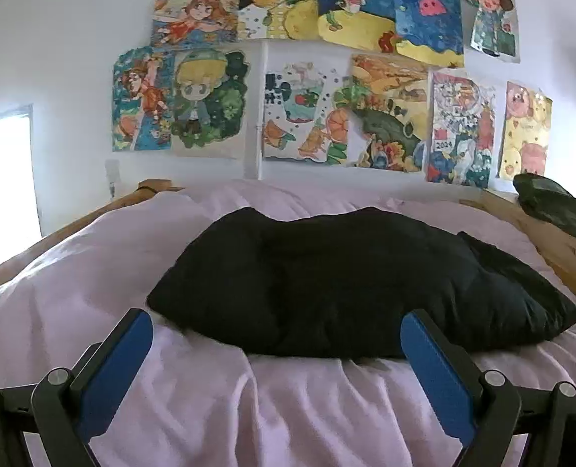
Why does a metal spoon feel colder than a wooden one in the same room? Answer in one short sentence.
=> Metal conducts heat away from your hand faster than wood does.
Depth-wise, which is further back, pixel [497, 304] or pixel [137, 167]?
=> Pixel [137, 167] is deeper.
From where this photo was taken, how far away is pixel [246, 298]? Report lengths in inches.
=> About 10.8 inches.
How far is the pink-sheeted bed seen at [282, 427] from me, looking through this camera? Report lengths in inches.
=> Maybe 7.5 inches.
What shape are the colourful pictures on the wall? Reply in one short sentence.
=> They are roughly rectangular.
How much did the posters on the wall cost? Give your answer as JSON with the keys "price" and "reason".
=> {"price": null, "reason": "The photo doesn't show what the posters cost."}
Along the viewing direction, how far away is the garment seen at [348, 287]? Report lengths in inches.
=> I'd say 10.9 inches.
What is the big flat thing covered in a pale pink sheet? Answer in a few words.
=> A bed
